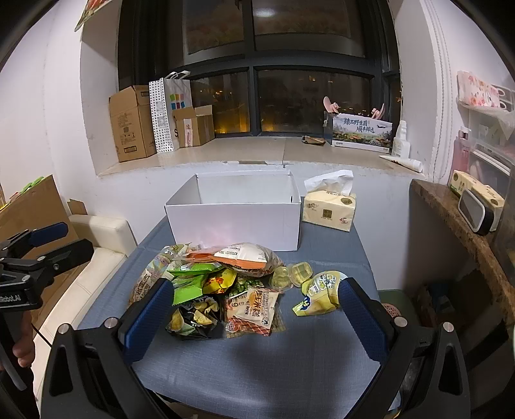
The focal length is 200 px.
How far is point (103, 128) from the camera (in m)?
0.731
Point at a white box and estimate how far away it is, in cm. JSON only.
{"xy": [224, 208], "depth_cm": 38.6}
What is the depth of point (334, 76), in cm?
80.5
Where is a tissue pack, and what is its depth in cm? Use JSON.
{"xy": [326, 208], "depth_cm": 47.1}
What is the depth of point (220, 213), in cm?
39.3
